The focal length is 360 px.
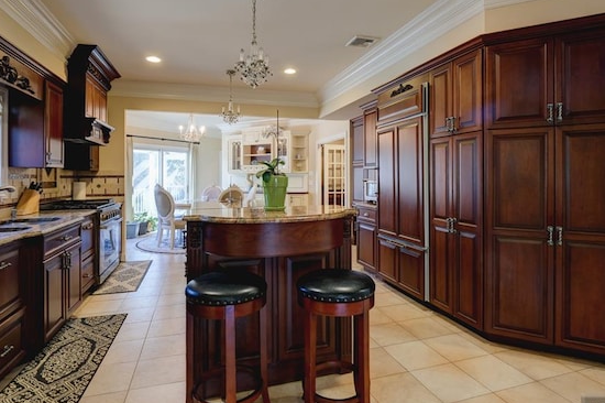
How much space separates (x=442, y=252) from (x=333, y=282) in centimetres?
167

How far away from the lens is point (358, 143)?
194 inches

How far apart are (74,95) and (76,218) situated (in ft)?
5.31

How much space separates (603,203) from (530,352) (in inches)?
45.8

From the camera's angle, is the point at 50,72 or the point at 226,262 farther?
the point at 50,72

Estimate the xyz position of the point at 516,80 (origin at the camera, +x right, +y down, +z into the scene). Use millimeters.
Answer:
(1542, -870, 2595)

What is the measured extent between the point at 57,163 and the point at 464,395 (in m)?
4.09

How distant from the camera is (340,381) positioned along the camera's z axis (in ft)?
7.70

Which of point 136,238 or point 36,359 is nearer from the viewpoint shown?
point 36,359

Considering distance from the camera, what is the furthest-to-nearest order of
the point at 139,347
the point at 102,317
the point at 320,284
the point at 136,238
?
1. the point at 136,238
2. the point at 102,317
3. the point at 139,347
4. the point at 320,284

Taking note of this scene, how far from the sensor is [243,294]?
1.76m

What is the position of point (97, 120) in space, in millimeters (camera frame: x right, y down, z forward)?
(-2342, -924, 4074)

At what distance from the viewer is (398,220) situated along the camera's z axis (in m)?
3.79

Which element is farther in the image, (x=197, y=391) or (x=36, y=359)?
(x=36, y=359)

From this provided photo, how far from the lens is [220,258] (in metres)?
2.14

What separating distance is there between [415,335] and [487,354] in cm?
53

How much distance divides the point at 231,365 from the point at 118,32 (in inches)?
133

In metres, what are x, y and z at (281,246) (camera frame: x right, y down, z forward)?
(-0.12, 0.24, 1.99)

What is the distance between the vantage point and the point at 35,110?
332 cm

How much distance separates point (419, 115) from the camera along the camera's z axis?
3.37 m

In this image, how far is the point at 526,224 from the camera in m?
2.63

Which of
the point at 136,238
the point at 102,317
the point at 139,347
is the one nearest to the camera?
the point at 139,347

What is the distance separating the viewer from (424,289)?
11.3 feet
